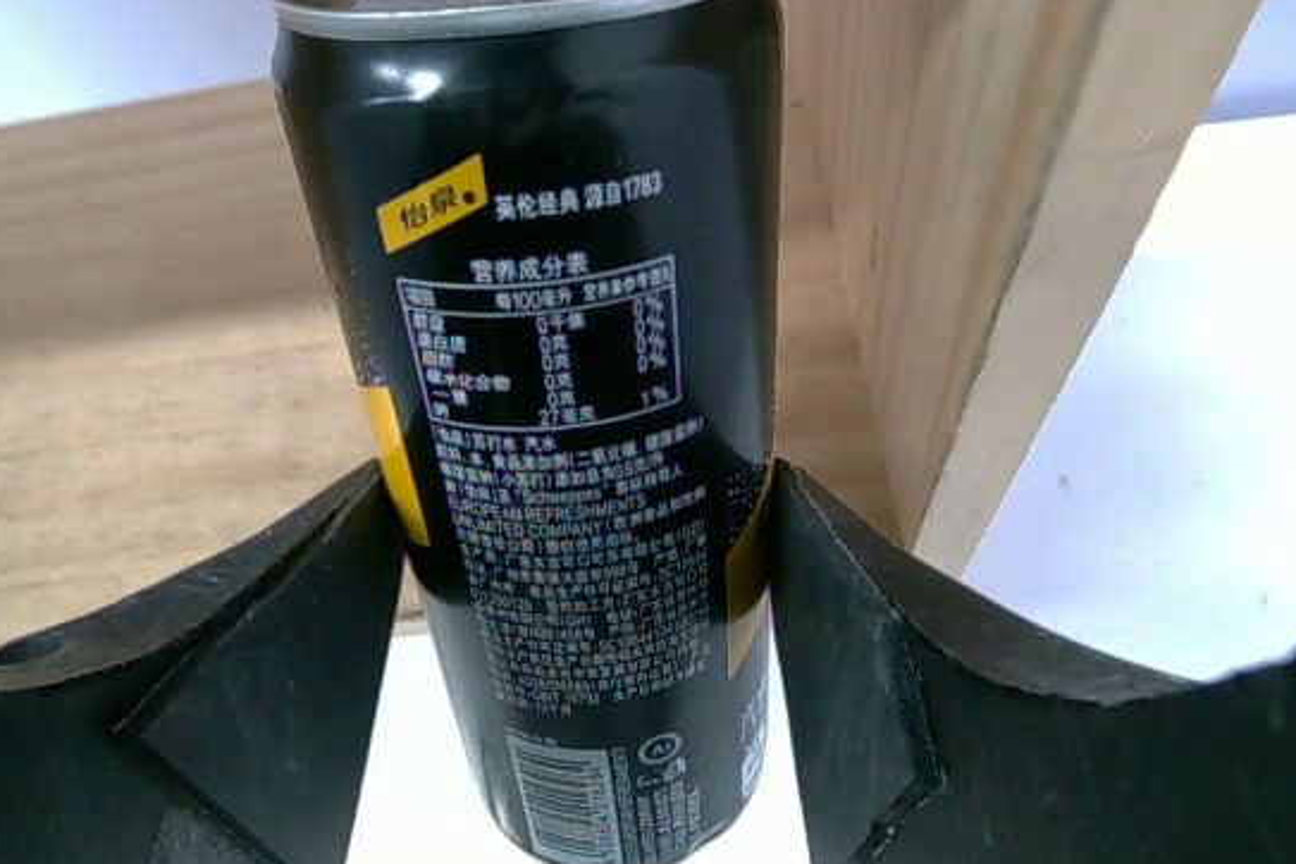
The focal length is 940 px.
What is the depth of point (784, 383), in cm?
23.9
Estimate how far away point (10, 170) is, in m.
0.33
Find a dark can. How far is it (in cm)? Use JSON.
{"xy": [533, 99], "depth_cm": 9.2}
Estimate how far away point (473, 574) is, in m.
0.10
